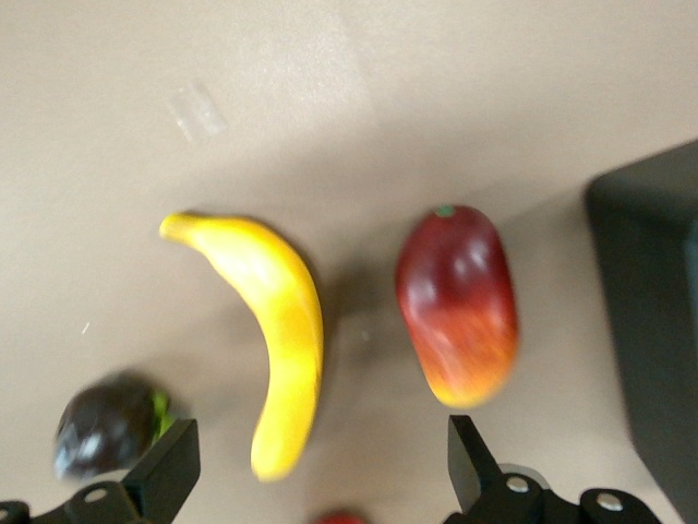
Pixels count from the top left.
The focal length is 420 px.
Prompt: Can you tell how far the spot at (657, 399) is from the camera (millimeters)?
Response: 241 millimeters.

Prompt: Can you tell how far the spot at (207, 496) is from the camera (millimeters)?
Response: 336 millimeters.

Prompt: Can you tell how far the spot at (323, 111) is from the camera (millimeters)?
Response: 233 millimeters.

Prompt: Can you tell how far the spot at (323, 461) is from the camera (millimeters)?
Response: 321 millimeters.

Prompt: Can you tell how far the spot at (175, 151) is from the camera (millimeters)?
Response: 241 millimeters.

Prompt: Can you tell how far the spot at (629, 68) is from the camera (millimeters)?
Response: 224 millimeters.

